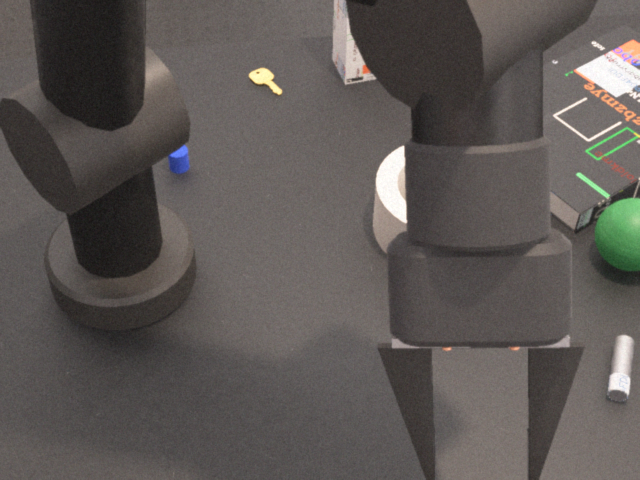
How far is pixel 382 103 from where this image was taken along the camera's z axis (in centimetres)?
94.0

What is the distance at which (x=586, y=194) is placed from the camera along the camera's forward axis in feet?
2.715

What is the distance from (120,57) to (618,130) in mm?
475

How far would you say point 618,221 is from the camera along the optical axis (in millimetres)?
770

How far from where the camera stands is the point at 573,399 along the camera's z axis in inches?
28.30

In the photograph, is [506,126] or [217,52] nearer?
[506,126]

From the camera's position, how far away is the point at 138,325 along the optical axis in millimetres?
751

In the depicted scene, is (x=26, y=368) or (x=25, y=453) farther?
(x=26, y=368)

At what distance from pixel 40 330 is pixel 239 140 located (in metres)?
0.255

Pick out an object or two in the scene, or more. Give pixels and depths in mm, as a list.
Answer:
- cap [179, 160]: 860 mm
- key [264, 80]: 955 mm

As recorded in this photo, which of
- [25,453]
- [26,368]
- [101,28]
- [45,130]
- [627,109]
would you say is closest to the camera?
[101,28]

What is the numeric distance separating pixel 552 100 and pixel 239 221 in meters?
0.306

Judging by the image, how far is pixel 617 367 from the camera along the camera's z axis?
72.2cm

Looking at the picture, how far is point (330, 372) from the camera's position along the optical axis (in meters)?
0.731

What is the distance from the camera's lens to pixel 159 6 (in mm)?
2450

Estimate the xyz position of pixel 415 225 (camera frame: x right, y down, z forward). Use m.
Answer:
(0.048, -0.007, 0.506)

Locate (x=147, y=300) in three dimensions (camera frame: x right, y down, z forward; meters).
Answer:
(-0.125, 0.044, 0.735)

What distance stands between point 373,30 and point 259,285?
1.093ft
